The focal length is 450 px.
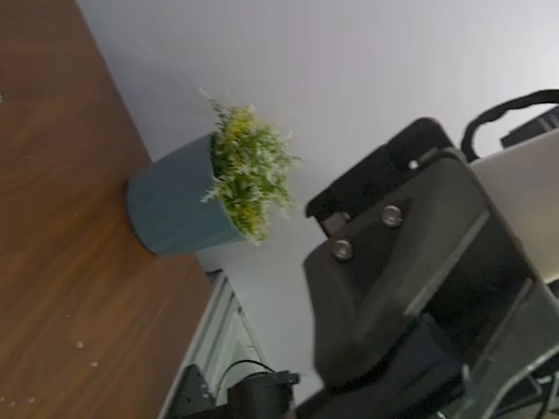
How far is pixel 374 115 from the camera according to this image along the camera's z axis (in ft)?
2.096

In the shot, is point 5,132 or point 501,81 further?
point 501,81

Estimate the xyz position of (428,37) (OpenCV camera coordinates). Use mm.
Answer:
(206, -219, 591)

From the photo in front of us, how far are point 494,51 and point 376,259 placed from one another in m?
0.558

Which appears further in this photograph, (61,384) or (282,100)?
(282,100)

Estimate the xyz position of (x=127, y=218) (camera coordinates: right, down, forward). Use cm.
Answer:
(-17.5, 0.9, 56.5)

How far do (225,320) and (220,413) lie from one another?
208mm

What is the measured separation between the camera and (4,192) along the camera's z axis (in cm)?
40.7

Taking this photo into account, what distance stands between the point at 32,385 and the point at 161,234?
0.210 metres

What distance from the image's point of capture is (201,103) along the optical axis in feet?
2.178

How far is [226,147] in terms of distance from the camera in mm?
541

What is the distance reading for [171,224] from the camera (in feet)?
1.807

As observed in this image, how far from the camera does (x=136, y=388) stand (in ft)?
1.614

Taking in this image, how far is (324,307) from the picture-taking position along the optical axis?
0.135 m

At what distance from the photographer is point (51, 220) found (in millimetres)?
448

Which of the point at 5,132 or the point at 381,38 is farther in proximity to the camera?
the point at 381,38

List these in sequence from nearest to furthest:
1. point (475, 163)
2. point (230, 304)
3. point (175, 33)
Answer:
point (475, 163) → point (175, 33) → point (230, 304)

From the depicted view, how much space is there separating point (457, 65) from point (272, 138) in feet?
0.909

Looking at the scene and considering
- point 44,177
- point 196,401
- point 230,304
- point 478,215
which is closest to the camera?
point 478,215

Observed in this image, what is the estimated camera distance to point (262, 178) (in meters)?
0.545

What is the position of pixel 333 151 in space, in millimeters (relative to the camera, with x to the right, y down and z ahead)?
(83, -80, 665)

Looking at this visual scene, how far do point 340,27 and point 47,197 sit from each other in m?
0.399

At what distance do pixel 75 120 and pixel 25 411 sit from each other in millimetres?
280
